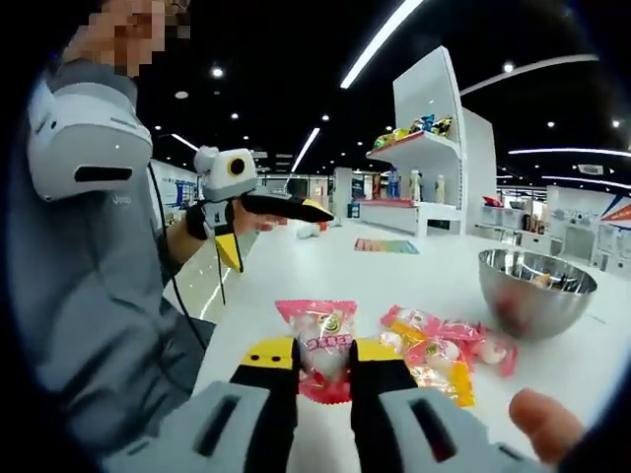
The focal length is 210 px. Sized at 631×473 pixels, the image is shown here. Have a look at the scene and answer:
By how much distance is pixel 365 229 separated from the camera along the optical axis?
1.13 meters

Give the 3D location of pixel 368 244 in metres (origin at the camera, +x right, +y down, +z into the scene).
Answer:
(0.154, 0.025, 0.720)

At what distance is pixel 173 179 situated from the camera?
18.305 feet

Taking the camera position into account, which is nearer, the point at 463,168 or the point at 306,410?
the point at 306,410

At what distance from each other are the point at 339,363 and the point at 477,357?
160mm

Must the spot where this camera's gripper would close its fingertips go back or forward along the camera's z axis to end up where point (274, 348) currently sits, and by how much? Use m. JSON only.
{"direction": "back", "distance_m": 0.043}

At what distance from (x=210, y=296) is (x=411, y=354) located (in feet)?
9.66

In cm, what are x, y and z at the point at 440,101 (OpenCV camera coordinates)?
(76.7, -90.2, 100.0)

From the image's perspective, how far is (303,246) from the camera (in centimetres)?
68.4

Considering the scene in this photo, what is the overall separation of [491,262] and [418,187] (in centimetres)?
87.5

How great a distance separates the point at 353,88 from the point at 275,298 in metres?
3.65

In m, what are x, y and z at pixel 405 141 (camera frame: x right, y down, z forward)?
(0.458, -0.544, 1.020)

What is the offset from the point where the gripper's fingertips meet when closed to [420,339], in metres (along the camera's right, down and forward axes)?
(0.086, 0.048, 0.049)

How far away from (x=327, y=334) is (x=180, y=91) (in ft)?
13.16

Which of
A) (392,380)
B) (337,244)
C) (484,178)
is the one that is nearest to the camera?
(392,380)

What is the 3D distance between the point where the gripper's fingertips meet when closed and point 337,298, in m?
0.20

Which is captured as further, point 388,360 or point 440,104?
point 440,104

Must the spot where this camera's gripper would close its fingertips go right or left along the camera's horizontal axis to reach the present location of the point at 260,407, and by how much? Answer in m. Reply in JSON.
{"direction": "left", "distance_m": 0.030}

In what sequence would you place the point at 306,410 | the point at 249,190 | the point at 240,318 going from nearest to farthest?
the point at 306,410 < the point at 240,318 < the point at 249,190

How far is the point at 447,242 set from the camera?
78.1 cm

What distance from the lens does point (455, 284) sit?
353 millimetres

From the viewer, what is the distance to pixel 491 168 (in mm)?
2438

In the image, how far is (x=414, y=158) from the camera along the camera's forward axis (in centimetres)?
124.4

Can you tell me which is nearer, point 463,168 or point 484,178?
point 463,168

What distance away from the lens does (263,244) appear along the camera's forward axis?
700 millimetres

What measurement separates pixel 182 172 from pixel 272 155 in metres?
3.44

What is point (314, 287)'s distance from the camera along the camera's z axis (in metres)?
0.36
